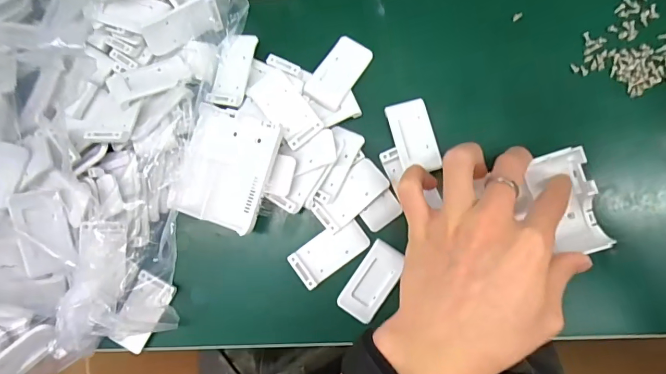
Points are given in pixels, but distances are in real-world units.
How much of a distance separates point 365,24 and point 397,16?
2.5 centimetres

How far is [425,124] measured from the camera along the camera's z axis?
0.298 meters

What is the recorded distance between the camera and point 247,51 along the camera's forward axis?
0.998ft

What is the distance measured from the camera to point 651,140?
0.995ft

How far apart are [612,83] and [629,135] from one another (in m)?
0.040

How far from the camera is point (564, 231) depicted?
0.290m

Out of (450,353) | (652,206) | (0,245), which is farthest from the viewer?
(652,206)

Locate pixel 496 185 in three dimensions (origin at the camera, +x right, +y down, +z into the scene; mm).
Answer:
(96, -1, 245)

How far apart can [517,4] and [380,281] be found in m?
0.228

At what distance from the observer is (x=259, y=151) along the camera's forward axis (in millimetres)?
296

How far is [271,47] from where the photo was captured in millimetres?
310

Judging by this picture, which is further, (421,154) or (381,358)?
(421,154)

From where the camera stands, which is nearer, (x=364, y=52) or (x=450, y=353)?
(x=450, y=353)

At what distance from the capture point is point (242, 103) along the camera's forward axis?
0.301m

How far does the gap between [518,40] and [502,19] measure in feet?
0.066

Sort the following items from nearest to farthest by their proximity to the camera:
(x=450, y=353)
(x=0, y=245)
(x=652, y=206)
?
1. (x=450, y=353)
2. (x=0, y=245)
3. (x=652, y=206)

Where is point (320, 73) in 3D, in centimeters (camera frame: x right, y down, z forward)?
(-0.9, -8.3, 30.5)

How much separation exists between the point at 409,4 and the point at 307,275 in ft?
0.709

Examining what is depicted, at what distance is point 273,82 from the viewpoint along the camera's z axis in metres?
0.299

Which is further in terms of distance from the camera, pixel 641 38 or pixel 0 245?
pixel 641 38

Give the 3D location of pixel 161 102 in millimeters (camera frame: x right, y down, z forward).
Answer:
(-122, -60, 298)

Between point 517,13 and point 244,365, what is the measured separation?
42.0 cm

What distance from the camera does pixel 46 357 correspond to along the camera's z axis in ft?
0.948
